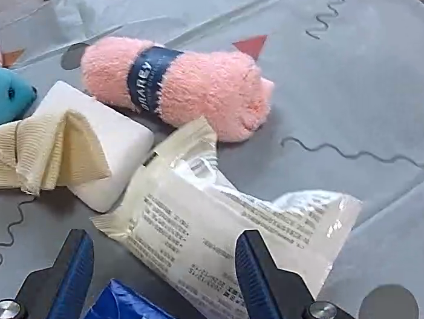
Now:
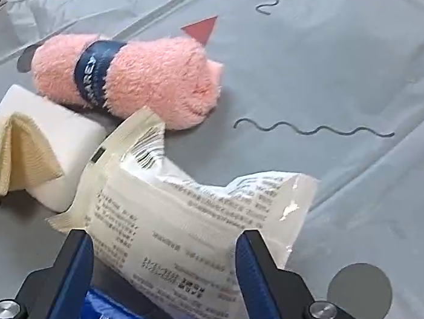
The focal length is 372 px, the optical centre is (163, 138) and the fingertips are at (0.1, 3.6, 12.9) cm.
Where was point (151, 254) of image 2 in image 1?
[199, 261]
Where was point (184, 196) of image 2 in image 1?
[238, 207]
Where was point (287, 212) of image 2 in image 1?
[332, 230]
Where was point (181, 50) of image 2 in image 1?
[238, 65]
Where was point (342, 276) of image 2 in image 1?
[374, 294]
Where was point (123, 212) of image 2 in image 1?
[174, 218]
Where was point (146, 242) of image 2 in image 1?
[196, 248]
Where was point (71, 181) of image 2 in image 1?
[117, 182]
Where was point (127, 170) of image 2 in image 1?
[183, 177]
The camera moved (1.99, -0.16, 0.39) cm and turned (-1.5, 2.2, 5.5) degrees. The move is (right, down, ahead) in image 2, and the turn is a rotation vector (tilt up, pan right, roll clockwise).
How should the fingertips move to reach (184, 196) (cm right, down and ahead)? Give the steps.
In image 1: (238, 207)
Lens distortion: small
With the camera's turn undone = (238, 207) rotated by (1.5, -2.2, -5.5) degrees = (229, 190)
Shift in x = 229 − 184 = 45 px
Pixels from centre = 229 − 163 = 66 px
Depth = (focal length × move right − pixels from centre × move ahead) ÷ shift = (372 × 1.99 − 66 × 0.39) ÷ 45 = (740.28 − 25.74) ÷ 45 = 714.54 ÷ 45 = 15.9 cm
Right of the camera = (x − centre x) × depth ÷ focal length = (184 − 163) × 15.9 ÷ 372 = 0.9 cm
Down from the camera = (y − centre y) × depth ÷ focal length = (196 − 138) × 15.9 ÷ 372 = 2.5 cm
From the fingertips = (right, down, depth) − fingertips = (0.9, 2.5, 15.9) − (0.1, 3.6, 12.9) = (0.8, -1.1, 3.0) cm
Would closing now pinch that exact spot? no
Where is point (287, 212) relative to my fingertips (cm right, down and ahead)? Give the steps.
In image 1: (332, 230)
Lens distortion: too large to triangulate
Depth by eye ≈ 14.8 cm
Right of the camera ≈ 5.2 cm
Down from the camera ≈ 3.1 cm
From the fingertips = (right, down, depth) − fingertips = (5.2, 3.1, 14.8) − (0.1, 3.6, 12.9) = (5.1, -0.5, 1.9) cm
Would closing now pinch that exact spot? no
